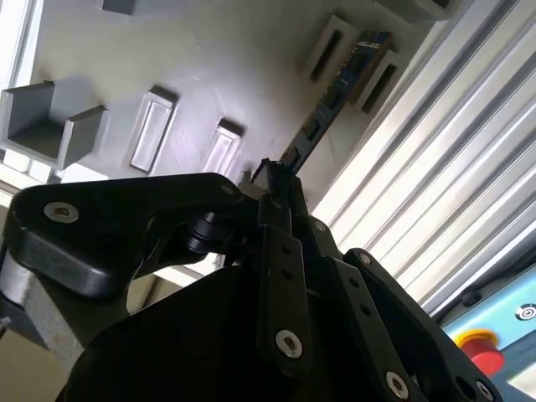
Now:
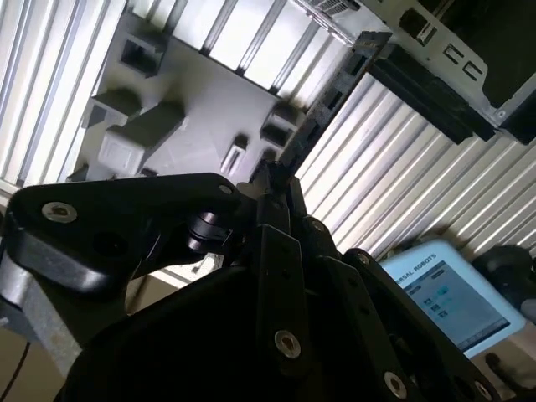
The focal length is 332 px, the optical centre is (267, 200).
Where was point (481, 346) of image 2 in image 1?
out of view
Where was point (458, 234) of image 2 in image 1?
out of view
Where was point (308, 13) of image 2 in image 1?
out of view
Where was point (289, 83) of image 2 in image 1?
out of view
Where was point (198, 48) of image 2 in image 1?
out of view
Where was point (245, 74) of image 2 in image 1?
out of view
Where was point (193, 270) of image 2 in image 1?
hidden
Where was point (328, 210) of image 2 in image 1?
[471, 161]
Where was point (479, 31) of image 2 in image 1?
out of view
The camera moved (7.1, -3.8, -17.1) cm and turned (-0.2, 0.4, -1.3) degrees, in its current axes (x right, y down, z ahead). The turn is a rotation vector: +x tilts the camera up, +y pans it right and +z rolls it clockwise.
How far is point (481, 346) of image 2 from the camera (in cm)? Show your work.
Match in image 1: out of view, so can't triangulate
Depth: about 46.6 cm
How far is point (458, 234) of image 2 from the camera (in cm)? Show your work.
Match in image 1: out of view, so can't triangulate
Depth: about 42.6 cm
